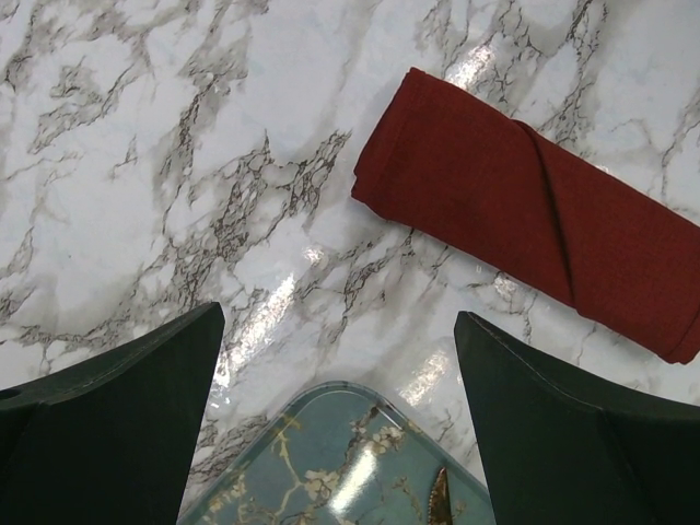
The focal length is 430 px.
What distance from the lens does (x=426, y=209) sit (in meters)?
0.27

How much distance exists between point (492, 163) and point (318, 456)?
0.747 ft

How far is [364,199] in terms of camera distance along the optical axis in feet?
0.90

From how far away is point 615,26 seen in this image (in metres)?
0.29

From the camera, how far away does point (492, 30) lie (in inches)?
11.40

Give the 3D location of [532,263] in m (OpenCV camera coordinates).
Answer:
(0.114, -0.003, 0.271)

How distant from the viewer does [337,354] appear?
300 millimetres

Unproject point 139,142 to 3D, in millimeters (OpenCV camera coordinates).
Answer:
(-147, -86, 293)

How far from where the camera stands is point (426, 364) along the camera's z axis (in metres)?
0.30

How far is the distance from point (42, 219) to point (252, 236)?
0.15m

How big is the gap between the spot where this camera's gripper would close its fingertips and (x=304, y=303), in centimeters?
15.1

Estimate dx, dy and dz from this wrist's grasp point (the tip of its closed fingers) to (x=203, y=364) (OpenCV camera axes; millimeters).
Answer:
(-40, 12, -16)

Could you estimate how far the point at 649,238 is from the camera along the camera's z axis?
0.27 metres

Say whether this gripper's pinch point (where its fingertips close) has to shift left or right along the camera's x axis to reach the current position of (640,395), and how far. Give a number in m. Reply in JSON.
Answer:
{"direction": "right", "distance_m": 0.059}

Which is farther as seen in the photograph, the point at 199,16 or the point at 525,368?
the point at 199,16

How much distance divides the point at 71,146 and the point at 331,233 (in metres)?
0.19

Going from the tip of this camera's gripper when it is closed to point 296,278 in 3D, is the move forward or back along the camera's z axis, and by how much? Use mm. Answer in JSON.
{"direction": "forward", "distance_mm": 148}

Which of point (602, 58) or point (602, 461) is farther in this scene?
point (602, 58)

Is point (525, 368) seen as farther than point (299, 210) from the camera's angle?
No

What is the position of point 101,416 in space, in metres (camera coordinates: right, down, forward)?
(-0.048, 0.028, 0.081)

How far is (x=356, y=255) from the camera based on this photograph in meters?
0.30

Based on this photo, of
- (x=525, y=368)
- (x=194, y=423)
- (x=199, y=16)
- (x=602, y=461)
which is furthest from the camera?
(x=199, y=16)

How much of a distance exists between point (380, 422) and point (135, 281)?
0.20m

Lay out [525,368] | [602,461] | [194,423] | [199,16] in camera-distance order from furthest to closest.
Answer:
1. [199,16]
2. [194,423]
3. [525,368]
4. [602,461]

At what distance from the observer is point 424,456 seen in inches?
11.72

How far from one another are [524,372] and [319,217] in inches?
8.72

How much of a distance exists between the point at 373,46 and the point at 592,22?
0.15 metres
